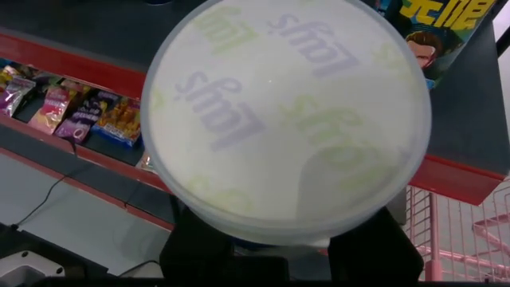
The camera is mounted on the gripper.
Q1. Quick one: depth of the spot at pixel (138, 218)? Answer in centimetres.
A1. Around 113.9 centimetres.

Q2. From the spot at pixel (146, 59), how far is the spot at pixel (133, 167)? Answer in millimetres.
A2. Around 471 millimetres.

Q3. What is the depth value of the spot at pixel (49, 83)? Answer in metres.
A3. Around 0.921 metres.

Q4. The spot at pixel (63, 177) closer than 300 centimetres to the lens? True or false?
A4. True.

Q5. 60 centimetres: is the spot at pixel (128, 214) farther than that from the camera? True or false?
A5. True.

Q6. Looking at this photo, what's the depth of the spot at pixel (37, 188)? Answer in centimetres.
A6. Around 125.7 centimetres.

